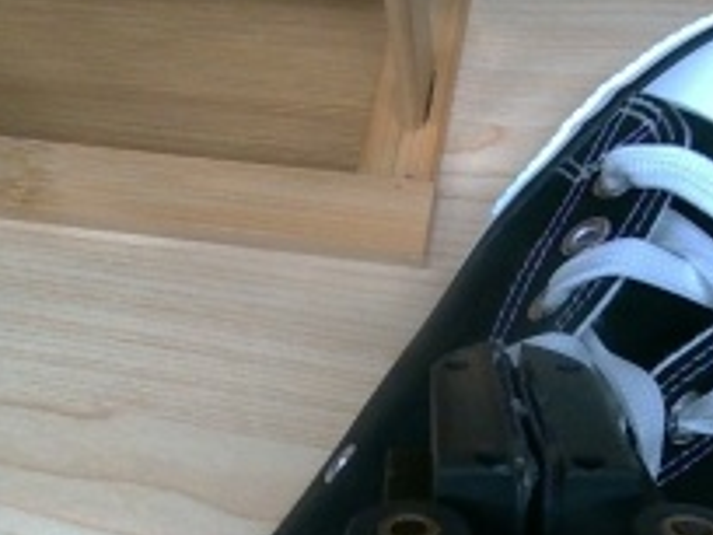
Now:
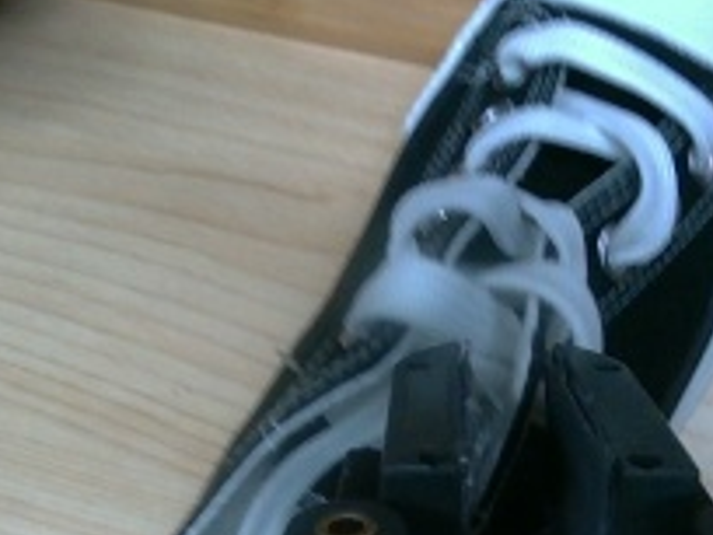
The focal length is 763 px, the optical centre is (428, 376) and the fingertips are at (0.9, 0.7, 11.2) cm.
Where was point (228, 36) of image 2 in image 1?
out of view
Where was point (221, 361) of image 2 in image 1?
out of view
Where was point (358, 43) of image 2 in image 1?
[131, 226]
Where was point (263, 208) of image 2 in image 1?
[40, 433]
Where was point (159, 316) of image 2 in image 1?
out of view
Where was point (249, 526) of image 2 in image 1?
out of view
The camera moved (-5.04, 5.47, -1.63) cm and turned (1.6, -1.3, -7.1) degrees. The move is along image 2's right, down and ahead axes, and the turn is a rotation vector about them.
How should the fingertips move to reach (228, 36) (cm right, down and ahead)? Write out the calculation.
Match in image 1: out of view, so can't triangulate
Depth ≈ 23.1 cm
Right of the camera = (x - centre x) × depth / focal length = (228 - 428) × 23.1 / 763 = -6.1 cm
Down from the camera = (y - centre y) × depth / focal length = (36 - 376) × 23.1 / 763 = -10.3 cm
Offset = (right, down, depth) - fingertips = (-6.1, -10.3, 23.1) - (0.9, 0.7, 11.2) = (-7.0, -11.0, 11.9) cm
Would the fingertips close on that exact spot? no
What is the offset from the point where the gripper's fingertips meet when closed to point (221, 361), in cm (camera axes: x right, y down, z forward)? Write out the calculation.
Match in image 1: out of view, so can't triangulate
Depth ≈ 19.7 cm
Right of the camera = (x - centre x) × depth / focal length = (221 - 428) × 19.7 / 763 = -5.3 cm
Down from the camera = (y - centre y) × depth / focal length = (361 - 376) × 19.7 / 763 = -0.4 cm
Offset = (right, down, depth) - fingertips = (-5.3, -0.4, 19.7) - (0.9, 0.7, 11.2) = (-6.2, -1.1, 8.5) cm
Would the fingertips close on that exact spot? no
